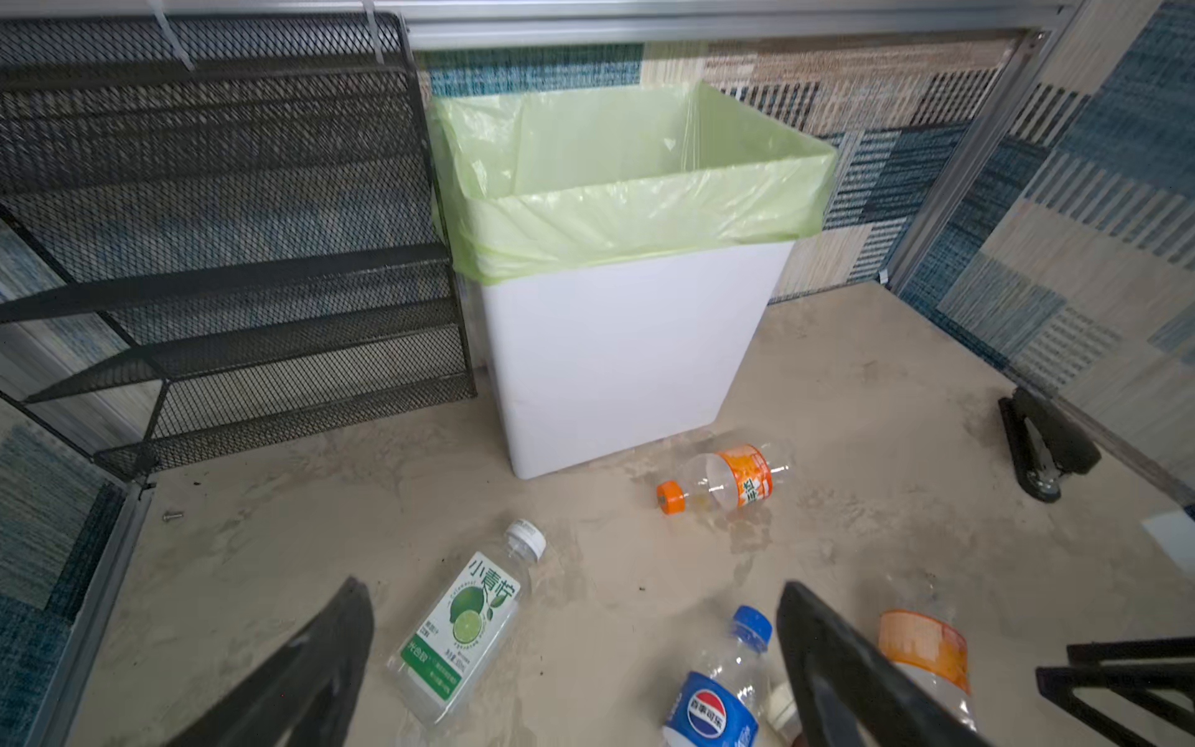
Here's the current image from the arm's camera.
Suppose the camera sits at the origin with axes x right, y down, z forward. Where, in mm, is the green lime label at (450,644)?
(-100, 213, 336)
